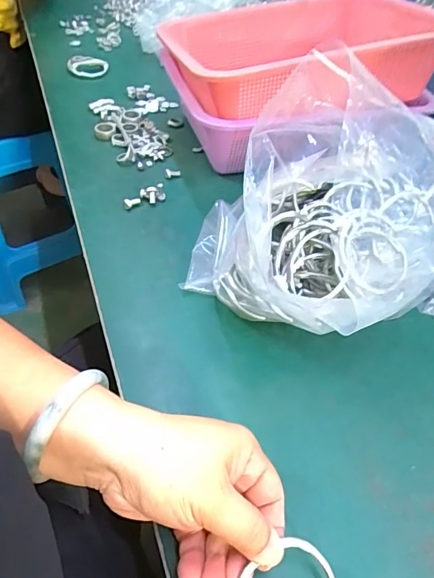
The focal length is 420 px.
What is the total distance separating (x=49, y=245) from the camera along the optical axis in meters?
1.169

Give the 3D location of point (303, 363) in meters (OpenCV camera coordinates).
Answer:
(0.070, 0.061, 0.343)

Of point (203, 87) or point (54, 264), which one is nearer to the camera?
point (203, 87)

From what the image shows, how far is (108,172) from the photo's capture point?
0.494m

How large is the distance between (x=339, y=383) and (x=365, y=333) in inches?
2.35

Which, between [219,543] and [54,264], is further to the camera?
[54,264]

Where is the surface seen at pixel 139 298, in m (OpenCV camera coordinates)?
(-0.069, 0.009, 0.376)

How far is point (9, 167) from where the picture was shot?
0.999m

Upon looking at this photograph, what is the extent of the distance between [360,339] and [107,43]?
67.8cm

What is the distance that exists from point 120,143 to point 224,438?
425 mm

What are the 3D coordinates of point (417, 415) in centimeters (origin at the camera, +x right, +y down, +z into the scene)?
(15.3, 9.7, 32.2)

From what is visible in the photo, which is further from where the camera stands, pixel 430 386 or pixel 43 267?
pixel 43 267

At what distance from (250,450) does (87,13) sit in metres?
0.879

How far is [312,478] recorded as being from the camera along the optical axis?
0.281 metres

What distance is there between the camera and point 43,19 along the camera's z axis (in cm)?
78.3

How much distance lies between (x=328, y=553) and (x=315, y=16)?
62.9cm

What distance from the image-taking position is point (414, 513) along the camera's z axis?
27.2 cm

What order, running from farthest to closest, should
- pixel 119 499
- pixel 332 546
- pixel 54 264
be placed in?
pixel 54 264
pixel 332 546
pixel 119 499

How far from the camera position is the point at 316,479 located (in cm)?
28.1

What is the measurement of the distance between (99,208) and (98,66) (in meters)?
0.343

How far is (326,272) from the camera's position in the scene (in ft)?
1.136

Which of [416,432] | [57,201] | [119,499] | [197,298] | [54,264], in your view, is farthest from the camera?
[57,201]

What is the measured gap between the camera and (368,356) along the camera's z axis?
35.6 centimetres
